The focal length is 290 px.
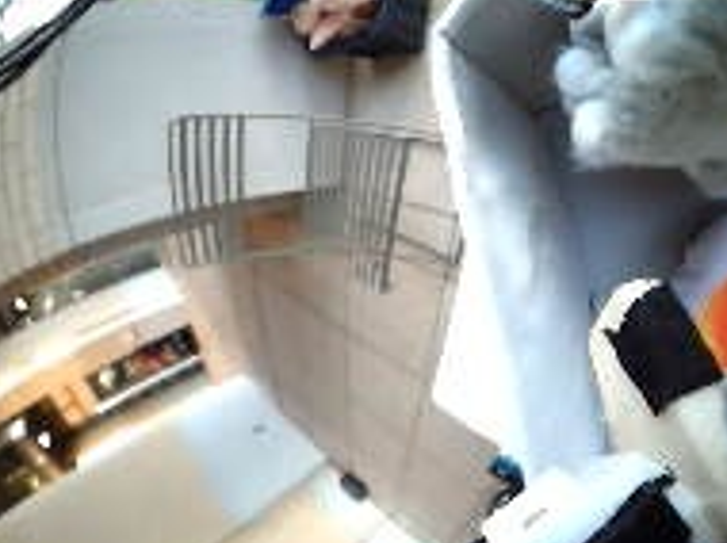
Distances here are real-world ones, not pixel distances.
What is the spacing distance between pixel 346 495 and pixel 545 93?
352.7 centimetres

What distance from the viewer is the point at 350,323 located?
1783 mm

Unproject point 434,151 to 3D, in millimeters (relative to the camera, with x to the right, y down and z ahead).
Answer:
(261, -474, 1080)

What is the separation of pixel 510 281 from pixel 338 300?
1721 mm

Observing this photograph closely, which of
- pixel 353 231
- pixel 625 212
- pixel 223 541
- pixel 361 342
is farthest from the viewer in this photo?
pixel 223 541

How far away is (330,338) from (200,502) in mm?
2546

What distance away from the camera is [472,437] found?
1.307 meters

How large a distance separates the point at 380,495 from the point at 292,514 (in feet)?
3.241

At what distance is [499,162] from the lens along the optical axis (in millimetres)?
113

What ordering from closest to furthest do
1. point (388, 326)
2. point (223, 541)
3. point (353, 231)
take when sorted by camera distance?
point (353, 231), point (388, 326), point (223, 541)

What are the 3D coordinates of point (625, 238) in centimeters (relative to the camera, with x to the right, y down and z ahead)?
(18.5, -3.1, 15.9)

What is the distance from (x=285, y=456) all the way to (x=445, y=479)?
2.197m

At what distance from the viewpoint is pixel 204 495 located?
2406 mm

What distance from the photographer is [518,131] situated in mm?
138

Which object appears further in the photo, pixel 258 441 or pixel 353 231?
pixel 258 441

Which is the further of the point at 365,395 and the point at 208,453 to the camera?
the point at 208,453

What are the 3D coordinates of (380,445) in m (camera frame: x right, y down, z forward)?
(0.105, 1.338, 1.993)

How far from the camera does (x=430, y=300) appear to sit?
1.290 metres

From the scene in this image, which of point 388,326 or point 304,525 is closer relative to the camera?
point 388,326

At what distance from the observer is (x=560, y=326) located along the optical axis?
127 mm

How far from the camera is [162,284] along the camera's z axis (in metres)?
5.129

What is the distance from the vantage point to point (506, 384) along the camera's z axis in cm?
10.2

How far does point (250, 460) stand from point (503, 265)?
380.5cm
